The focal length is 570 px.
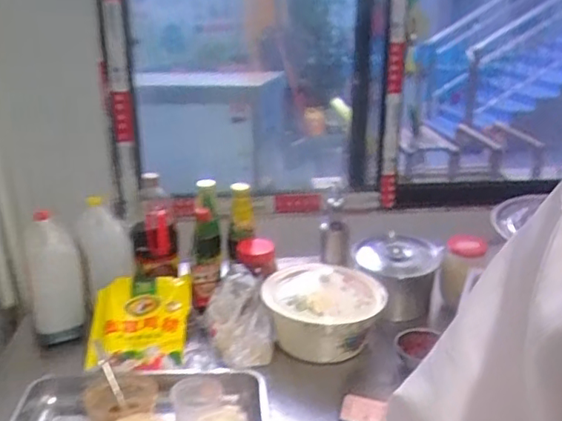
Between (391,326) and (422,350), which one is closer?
(422,350)

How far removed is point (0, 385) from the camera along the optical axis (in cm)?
100.3

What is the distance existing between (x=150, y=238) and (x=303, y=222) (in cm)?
43.8

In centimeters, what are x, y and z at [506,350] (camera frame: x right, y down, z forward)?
(11.9, 7.4, 30.1)

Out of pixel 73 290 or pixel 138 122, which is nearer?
pixel 73 290

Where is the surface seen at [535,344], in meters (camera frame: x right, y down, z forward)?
(0.110, 0.058, 0.245)

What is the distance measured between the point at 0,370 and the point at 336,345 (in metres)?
0.620

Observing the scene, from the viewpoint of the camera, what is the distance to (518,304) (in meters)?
0.301

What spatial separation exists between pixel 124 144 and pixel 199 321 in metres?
0.475

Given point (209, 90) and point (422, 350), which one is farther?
point (209, 90)

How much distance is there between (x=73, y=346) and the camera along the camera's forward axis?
42.46 inches

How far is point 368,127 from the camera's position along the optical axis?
5.202ft

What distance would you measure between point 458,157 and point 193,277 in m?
1.231

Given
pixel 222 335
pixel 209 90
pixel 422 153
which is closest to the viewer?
pixel 222 335

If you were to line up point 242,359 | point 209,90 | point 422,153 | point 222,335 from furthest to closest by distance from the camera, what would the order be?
point 422,153 → point 209,90 → point 222,335 → point 242,359

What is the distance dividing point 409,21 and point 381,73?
166 mm

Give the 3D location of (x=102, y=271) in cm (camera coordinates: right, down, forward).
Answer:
(-33.5, 11.5, 106.7)

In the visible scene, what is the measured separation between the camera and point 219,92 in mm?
1533

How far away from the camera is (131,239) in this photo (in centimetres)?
114.3

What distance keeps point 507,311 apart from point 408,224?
116.4 centimetres

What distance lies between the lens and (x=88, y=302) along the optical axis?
1099mm

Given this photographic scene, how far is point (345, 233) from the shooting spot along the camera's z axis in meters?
1.203

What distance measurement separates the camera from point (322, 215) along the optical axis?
4.809 feet
